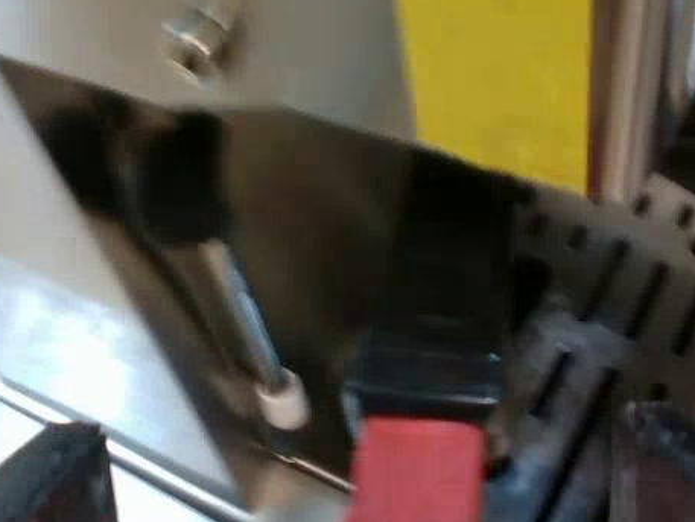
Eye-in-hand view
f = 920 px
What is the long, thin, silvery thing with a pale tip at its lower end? A metal rod
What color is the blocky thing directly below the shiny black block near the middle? Red
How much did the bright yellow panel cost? The photo can't tell us what the yellow panel cost.
Measure point (680,203) to the spot @ (624,338), straight line. (in centimeters) No need to be exact. Tell me briefly. Estimated: 7 cm.
Estimate the distance that separates point (277,439) and the thin metal rod @ (241,315). (in centimeters) No need to be exact. Tell me briefly. roughly 7 cm
